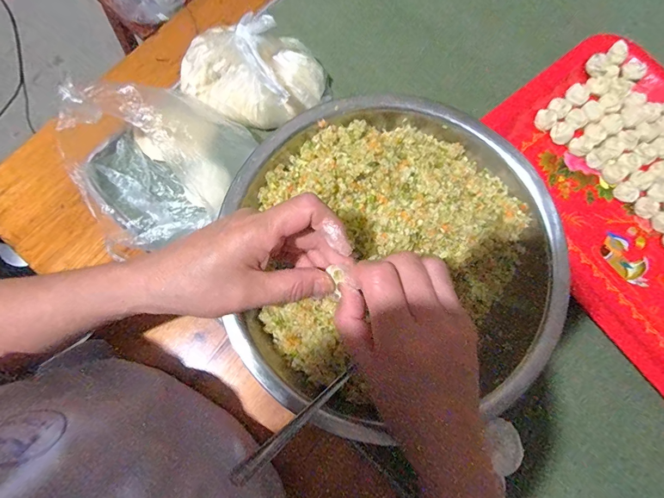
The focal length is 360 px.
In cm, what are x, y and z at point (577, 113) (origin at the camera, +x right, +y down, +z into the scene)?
(27.5, -15.1, 40.5)

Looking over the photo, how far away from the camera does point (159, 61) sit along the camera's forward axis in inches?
16.87

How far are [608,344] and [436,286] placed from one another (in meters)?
0.270

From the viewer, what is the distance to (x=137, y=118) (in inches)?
11.95

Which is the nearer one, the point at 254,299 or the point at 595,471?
the point at 254,299

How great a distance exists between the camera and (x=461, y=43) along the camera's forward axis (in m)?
0.433

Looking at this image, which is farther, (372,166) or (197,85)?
(197,85)

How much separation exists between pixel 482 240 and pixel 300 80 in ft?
0.801

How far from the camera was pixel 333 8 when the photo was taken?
17.29 inches

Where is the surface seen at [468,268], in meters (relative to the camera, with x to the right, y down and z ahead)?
(0.122, 0.018, 0.323)

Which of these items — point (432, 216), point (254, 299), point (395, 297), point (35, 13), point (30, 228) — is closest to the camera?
point (395, 297)

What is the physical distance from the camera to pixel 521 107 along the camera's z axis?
0.404 m

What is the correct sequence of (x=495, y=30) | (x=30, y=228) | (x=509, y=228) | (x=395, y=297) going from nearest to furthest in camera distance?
1. (x=395, y=297)
2. (x=509, y=228)
3. (x=30, y=228)
4. (x=495, y=30)

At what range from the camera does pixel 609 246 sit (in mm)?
384

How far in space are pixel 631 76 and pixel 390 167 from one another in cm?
33.7

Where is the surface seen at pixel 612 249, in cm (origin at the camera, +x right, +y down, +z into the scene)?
(29.7, 0.1, 38.3)

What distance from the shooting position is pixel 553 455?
33.7 cm

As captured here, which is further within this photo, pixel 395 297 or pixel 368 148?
pixel 368 148

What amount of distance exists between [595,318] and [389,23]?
40.3 cm

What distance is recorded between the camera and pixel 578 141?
1.318ft

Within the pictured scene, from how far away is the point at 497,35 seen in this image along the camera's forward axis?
435mm

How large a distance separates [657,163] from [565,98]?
0.393ft

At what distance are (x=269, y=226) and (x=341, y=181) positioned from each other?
0.370ft
